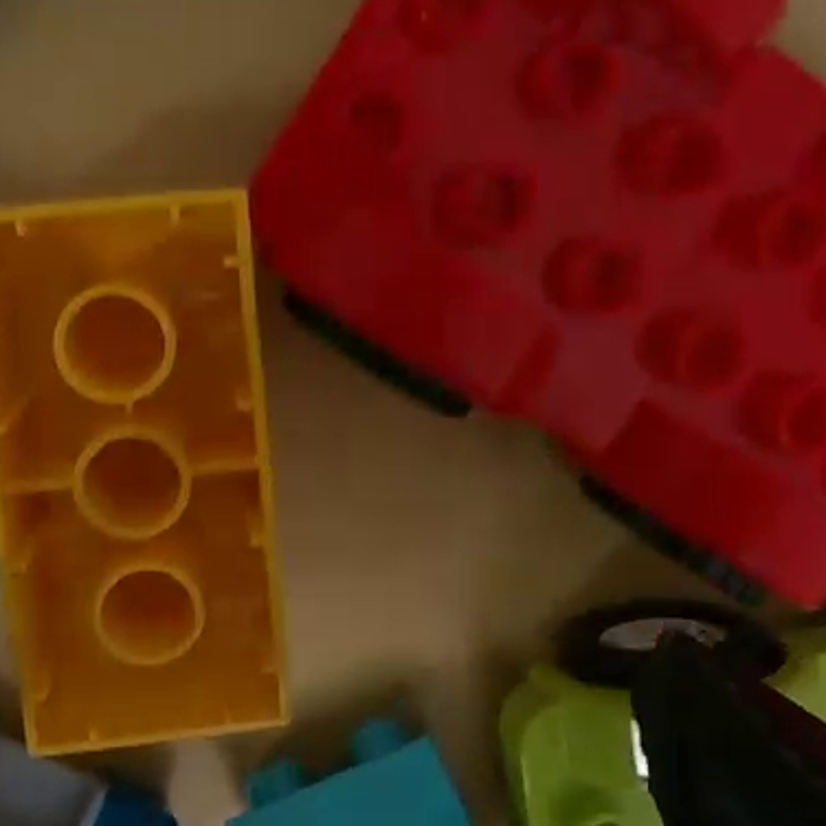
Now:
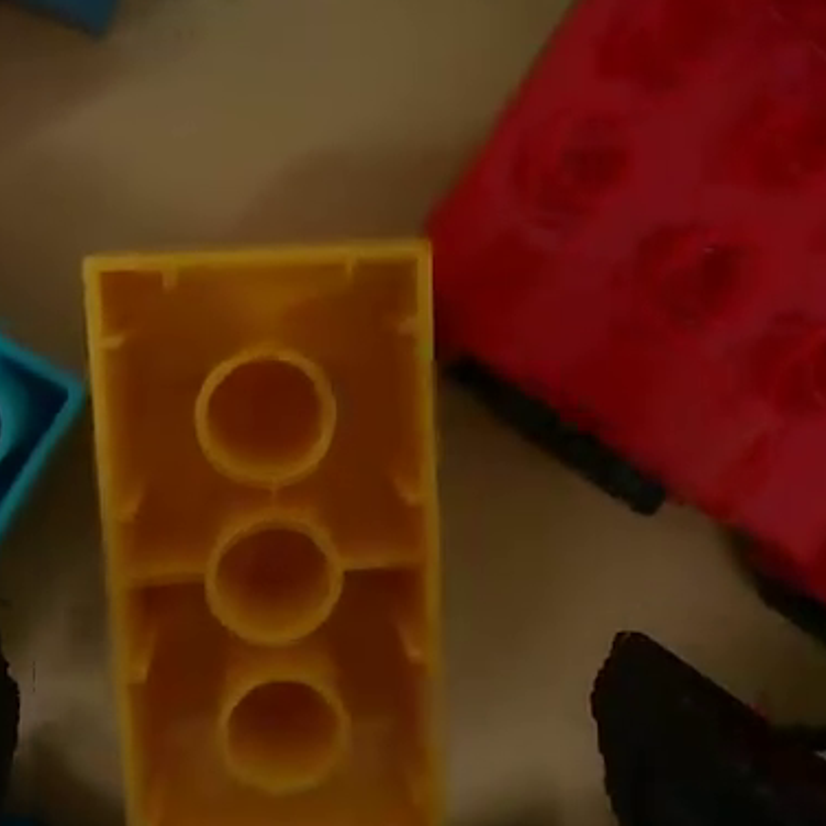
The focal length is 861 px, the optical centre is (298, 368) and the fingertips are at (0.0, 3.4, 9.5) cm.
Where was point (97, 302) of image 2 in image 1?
out of view
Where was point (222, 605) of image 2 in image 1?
[89, 506]
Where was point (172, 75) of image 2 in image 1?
[29, 47]
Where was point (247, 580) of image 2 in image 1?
[112, 485]
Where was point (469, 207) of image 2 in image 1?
[288, 158]
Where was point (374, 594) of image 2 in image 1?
[231, 499]
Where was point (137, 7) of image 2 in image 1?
out of view
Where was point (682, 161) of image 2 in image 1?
[469, 111]
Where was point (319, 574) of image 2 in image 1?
[173, 479]
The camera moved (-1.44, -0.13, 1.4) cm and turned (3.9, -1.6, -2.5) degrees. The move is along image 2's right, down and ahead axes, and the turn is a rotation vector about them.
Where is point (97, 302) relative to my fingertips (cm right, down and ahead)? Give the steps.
In image 1: out of view, so can't triangulate
Depth by eye ≈ 7.9 cm
Right of the camera = (x - centre x) × depth / focal length = (97 - 298) × 7.9 / 861 = -1.8 cm
Down from the camera = (y - centre y) × depth / focal length = (302 - 368) × 7.9 / 861 = -0.6 cm
Offset = (right, down, depth) - fingertips = (-1.8, -0.6, 7.9) - (0.0, 3.4, 9.5) = (-1.8, -4.0, -1.6) cm
Between the fingers? no
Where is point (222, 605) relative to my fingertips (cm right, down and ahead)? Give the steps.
In image 1: (89, 506)
Lens distortion: small
Without the rotation = (89, 506) rotated by (-3.9, 1.6, 2.5) degrees = (105, 557)
Shift in x = 105 - 222 = -117 px
Pixels from centre = 105 - 298 = -193 px
Depth = (focal length × move right - pixels from centre × move ahead) / shift = (861 × (-1.44) - (-193) × 1.4) / (-117) = (-1239.84 - (-270.2)) / (-117) = -969.64 / (-117) = 8.3 cm
Right of the camera = (x - centre x) × depth / focal length = (222 - 298) × 8.3 / 861 = -0.7 cm
Down from the camera = (y - centre y) × depth / focal length = (605 - 368) × 8.3 / 861 = 2.3 cm
Offset = (right, down, depth) - fingertips = (-0.7, 2.3, 8.3) - (0.0, 3.4, 9.5) = (-0.7, -1.1, -1.2) cm
Between the fingers? maybe
